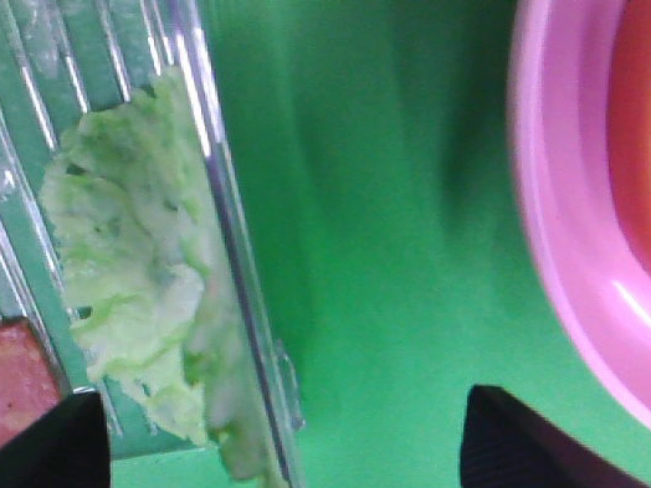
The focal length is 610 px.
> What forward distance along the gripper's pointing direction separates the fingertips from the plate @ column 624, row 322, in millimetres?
31
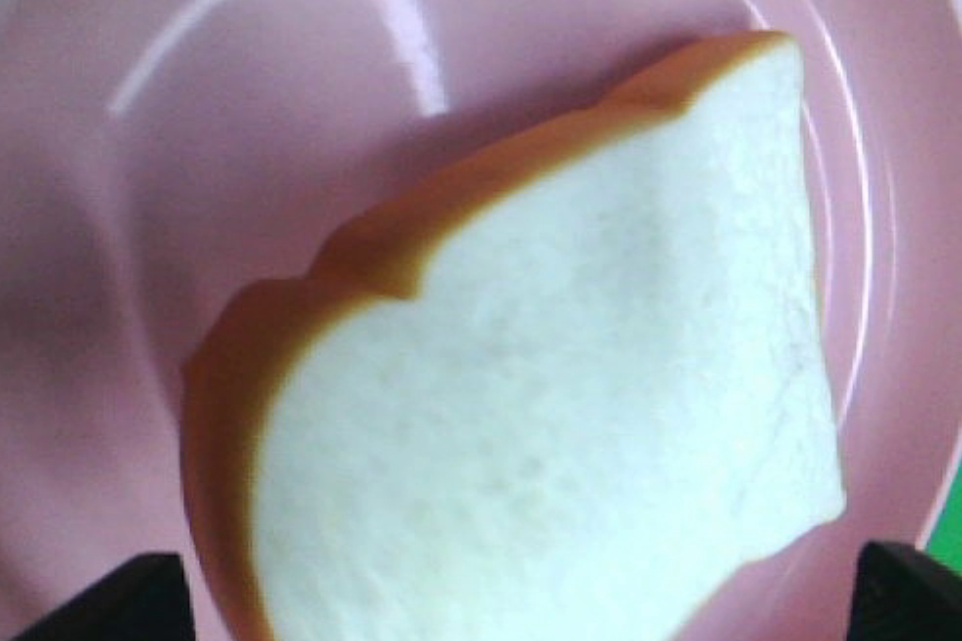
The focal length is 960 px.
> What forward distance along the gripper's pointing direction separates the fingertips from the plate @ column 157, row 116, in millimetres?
42
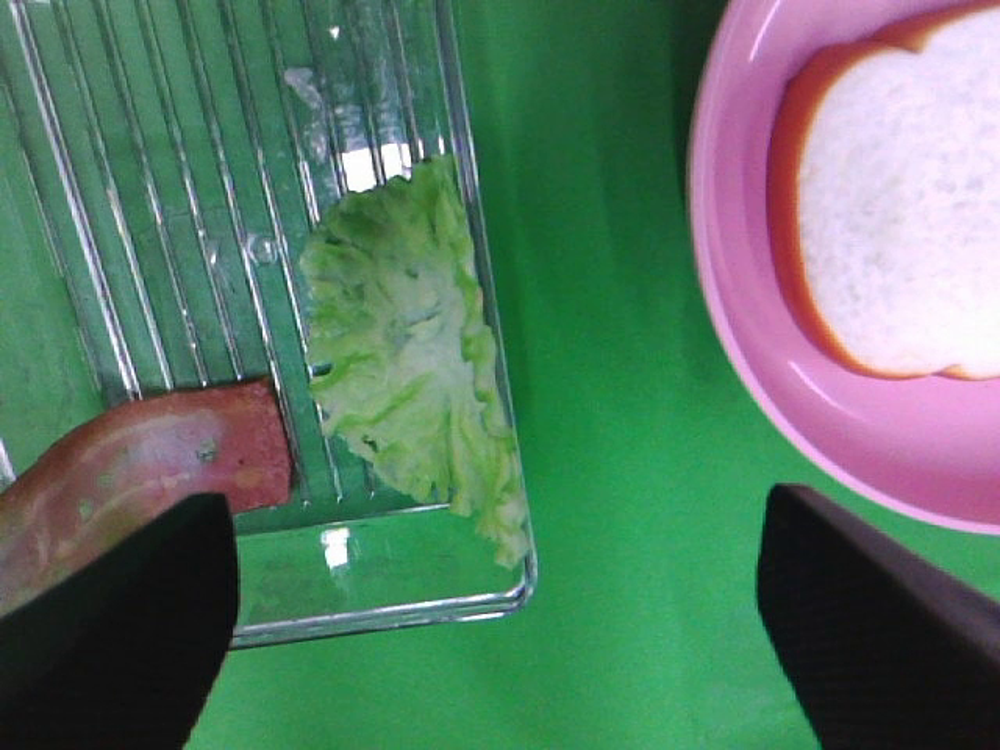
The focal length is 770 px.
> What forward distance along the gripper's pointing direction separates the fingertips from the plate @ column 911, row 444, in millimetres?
101
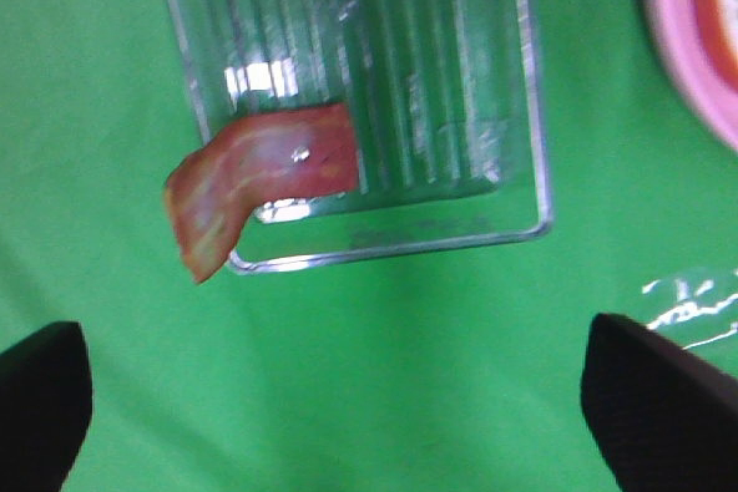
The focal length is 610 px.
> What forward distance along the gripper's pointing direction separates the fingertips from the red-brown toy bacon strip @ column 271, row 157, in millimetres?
168
